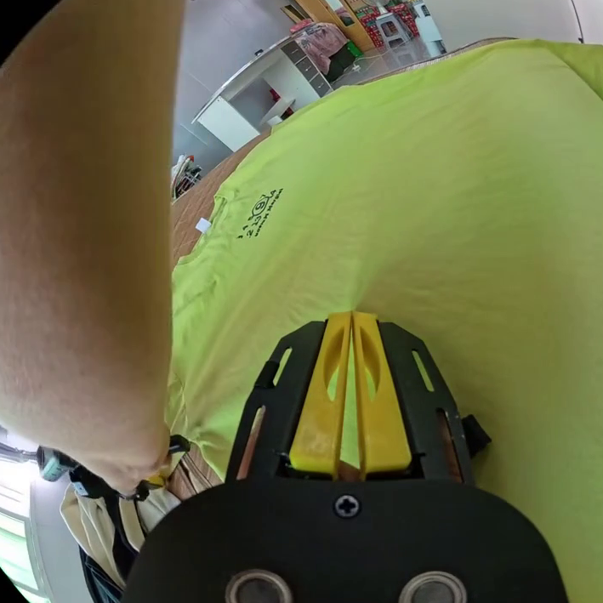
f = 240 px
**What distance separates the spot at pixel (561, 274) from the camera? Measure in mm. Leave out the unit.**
80

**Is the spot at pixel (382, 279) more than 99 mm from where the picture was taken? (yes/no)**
Yes

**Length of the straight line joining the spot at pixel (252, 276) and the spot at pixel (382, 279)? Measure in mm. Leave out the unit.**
191

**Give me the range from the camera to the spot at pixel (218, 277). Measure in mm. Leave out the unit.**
394

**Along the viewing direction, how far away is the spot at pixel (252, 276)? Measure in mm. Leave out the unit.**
318

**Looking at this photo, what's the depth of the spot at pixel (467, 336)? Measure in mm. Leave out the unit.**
114

